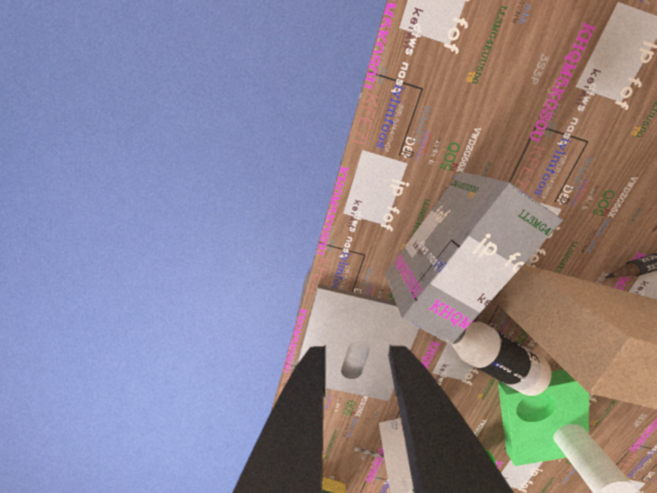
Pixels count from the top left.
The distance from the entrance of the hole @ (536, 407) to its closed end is 1.1 cm.
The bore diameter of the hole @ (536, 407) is 5.0 cm.
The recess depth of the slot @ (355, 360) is 0.9 cm.
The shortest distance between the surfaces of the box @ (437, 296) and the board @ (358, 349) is 1.6 cm.
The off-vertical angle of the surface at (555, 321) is 0 deg.
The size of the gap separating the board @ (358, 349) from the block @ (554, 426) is 13.5 cm.
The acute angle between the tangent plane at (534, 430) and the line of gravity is 90 deg.
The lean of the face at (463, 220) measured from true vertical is 0 deg.
